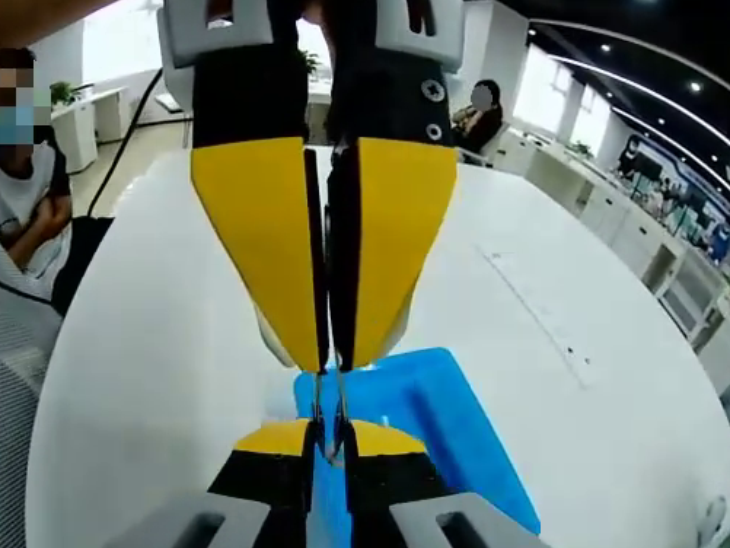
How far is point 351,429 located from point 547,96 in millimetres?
5737

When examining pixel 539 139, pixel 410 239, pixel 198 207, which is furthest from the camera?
pixel 539 139

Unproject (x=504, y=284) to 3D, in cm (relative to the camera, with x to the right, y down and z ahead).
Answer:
(20.6, 1.5, 42.1)

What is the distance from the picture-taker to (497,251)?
1.621 feet

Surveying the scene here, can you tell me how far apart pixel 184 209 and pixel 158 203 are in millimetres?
60

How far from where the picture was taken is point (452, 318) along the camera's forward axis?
34.3cm

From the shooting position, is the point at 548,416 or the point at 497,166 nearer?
the point at 548,416

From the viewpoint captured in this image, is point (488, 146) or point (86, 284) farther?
point (488, 146)

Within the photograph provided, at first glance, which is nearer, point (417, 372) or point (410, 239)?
point (410, 239)

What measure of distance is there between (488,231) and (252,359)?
47.5 cm

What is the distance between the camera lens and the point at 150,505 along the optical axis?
0.126m

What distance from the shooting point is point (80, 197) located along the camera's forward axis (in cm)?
169.6

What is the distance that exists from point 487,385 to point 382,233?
27.3cm

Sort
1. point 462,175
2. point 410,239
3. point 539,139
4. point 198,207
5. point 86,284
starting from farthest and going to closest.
point 539,139 → point 462,175 → point 198,207 → point 86,284 → point 410,239

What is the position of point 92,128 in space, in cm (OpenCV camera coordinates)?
(-288.2, -163.9, 207.1)

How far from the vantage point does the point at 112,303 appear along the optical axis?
247 mm

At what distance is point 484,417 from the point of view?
0.189 meters

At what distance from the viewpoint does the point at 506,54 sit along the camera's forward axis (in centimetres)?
325.1

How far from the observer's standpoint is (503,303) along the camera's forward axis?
15.11 inches

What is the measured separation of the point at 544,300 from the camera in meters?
0.411

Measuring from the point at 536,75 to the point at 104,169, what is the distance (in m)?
5.963

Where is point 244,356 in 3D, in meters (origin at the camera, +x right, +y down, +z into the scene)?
(-0.104, 0.072, 0.247)
